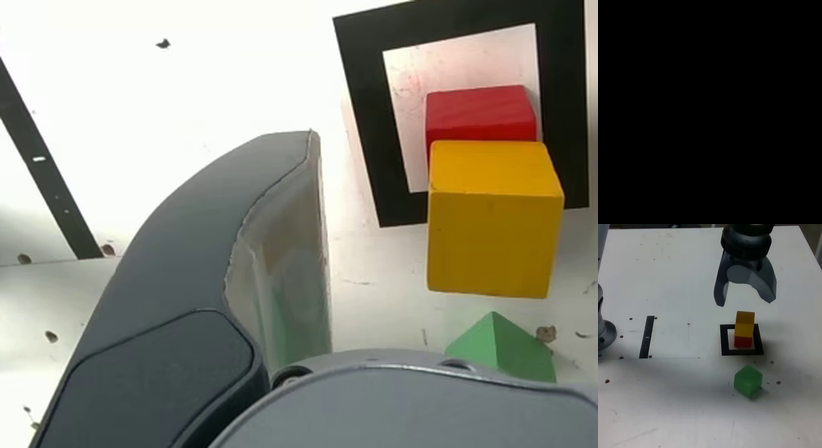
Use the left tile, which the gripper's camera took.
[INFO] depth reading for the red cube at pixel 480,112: 20 centimetres
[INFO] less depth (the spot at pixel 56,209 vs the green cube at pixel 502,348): the green cube at pixel 502,348
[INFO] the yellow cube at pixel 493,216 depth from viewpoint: 17 centimetres
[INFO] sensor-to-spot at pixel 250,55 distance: 24 centimetres
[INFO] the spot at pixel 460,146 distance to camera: 19 centimetres
